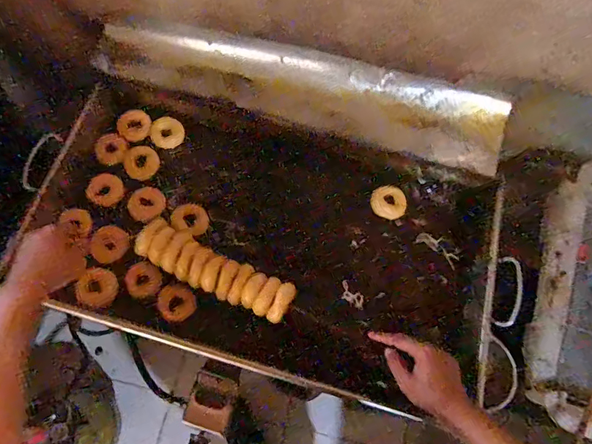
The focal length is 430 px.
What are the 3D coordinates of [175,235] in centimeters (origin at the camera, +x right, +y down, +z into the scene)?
(-22.3, 2.4, 77.1)

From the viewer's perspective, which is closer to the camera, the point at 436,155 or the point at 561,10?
the point at 561,10

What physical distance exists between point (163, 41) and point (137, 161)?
0.256 meters

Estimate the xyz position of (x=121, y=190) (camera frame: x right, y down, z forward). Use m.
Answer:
(-0.365, -0.066, 0.864)

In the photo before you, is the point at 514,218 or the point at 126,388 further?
the point at 126,388

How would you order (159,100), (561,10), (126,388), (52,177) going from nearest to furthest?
(561,10)
(52,177)
(159,100)
(126,388)

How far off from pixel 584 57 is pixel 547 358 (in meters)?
0.513

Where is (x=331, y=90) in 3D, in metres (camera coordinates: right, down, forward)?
(0.071, -0.273, 0.890)

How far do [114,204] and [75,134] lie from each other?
6.69 inches

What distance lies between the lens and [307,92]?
0.900m

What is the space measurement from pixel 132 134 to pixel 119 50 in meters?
0.172

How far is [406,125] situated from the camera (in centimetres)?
89.2

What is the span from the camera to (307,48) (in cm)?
85.9

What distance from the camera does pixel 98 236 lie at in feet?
2.706

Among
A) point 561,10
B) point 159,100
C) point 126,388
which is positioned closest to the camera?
point 561,10

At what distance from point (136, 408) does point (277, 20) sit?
4.640ft

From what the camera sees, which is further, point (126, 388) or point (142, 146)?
point (126, 388)

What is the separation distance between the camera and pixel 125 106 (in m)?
0.899

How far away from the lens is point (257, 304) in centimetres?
72.8

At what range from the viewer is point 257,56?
86.6 cm

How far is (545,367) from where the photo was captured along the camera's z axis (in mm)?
771

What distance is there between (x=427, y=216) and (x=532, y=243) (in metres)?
0.192

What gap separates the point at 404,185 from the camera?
917 millimetres
